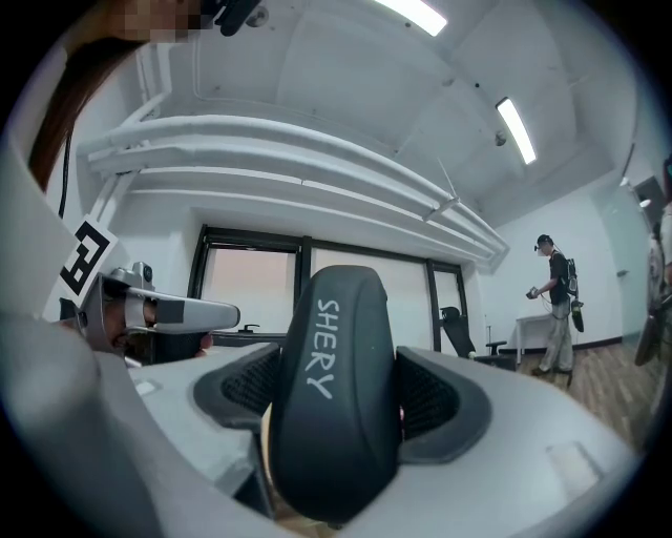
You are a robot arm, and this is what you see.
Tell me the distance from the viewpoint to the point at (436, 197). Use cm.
116 centimetres.
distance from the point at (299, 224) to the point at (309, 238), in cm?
21 centimetres.
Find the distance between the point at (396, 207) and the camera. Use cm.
141 centimetres.
